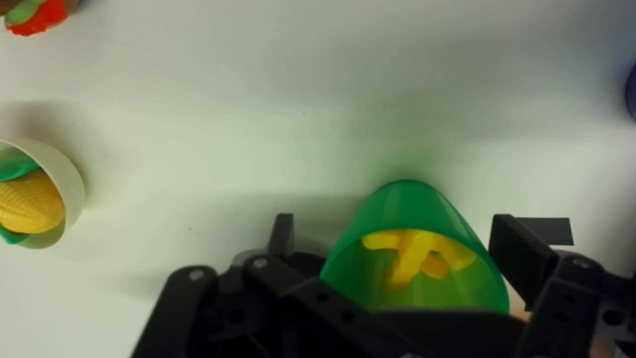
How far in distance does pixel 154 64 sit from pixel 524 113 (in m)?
0.211

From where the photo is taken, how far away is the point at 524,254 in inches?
5.10

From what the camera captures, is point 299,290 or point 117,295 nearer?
point 299,290

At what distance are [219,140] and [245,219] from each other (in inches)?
2.22

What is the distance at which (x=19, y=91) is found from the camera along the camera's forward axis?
0.817ft

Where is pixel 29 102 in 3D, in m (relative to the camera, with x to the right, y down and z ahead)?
(-0.200, -0.053, 0.251)

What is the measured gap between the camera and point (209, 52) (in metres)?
0.211

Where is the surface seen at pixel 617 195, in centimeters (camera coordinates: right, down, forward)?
(15.7, 0.8, 19.2)

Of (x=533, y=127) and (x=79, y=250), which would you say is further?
(x=79, y=250)

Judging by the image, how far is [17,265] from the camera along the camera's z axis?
323 mm

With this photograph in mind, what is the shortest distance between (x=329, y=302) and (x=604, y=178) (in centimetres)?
18.2

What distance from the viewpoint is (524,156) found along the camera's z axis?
195 mm

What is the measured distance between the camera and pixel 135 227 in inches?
10.80

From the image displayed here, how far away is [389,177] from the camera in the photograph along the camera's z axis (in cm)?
21.6

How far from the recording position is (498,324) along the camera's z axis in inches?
3.42

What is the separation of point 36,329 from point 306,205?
0.322m
